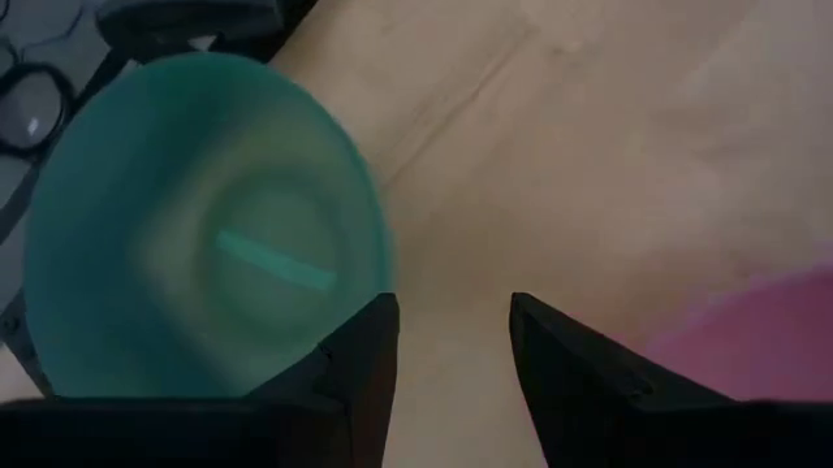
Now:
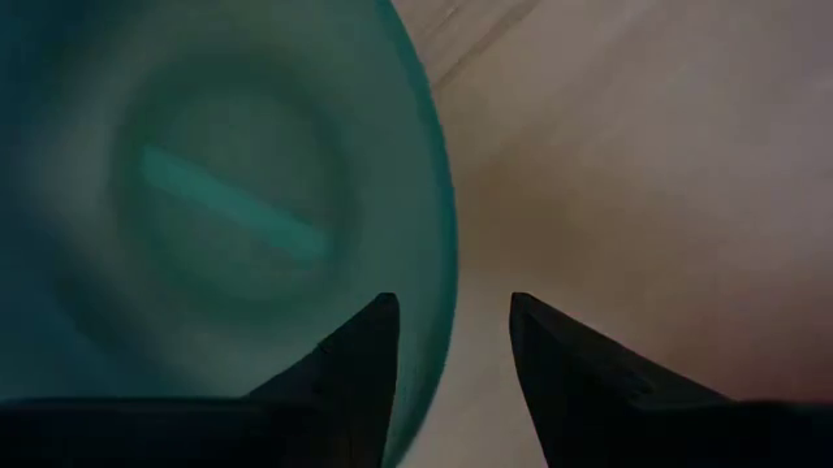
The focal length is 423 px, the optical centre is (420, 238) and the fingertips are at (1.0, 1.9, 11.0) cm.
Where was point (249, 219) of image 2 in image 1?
[284, 269]
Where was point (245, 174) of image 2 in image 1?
[282, 241]
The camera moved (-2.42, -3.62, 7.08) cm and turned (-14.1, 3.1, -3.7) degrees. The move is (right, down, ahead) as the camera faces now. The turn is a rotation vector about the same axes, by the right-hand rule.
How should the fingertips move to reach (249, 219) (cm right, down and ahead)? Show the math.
Same point in image 1: (284, 269)
Lens distortion: small
With the camera's turn undone = (284, 269) rotated by (14.1, -3.1, 3.7) degrees = (258, 154)
Shift in y = 154 - 219 = -65 px
Pixels from centre = 154 - 238 = -84 px
Depth = (focal length * move down - pixels from centre * move ahead) / shift = (423 * (-3.62) - (-84) * 7.08) / (-65) = (-1531.26 - (-594.72)) / (-65) = -936.54 / (-65) = 14.4 cm
Right of the camera = (x - centre x) * depth / focal length = (249 - 420) * 14.4 / 423 = -5.8 cm
Down from the camera = (y - centre y) * depth / focal length = (219 - 238) * 14.4 / 423 = -0.6 cm
From the fingertips = (right, down, depth) - fingertips = (-5.8, -0.6, 14.4) - (1.0, 1.9, 11.0) = (-6.8, -2.5, 3.4) cm
Between the fingers? no
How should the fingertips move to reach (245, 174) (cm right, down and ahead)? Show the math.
Same point in image 1: (282, 241)
Lens distortion: small
With the camera's turn undone = (282, 241) rotated by (14.1, -3.1, 3.7) degrees = (255, 124)
Shift in y = 124 - 174 = -50 px
Pixels from centre = 124 - 238 = -114 px
Depth = (focal length * move down - pixels from centre * move ahead) / shift = (423 * (-3.62) - (-114) * 7.08) / (-50) = (-1531.26 - (-807.12)) / (-50) = -724.14 / (-50) = 14.5 cm
Right of the camera = (x - centre x) * depth / focal length = (245 - 420) * 14.5 / 423 = -6.0 cm
Down from the camera = (y - centre y) * depth / focal length = (174 - 238) * 14.5 / 423 = -2.2 cm
From the fingertips = (right, down, depth) - fingertips = (-6.0, -2.2, 14.5) - (1.0, 1.9, 11.0) = (-7.0, -4.1, 3.5) cm
Between the fingers? no
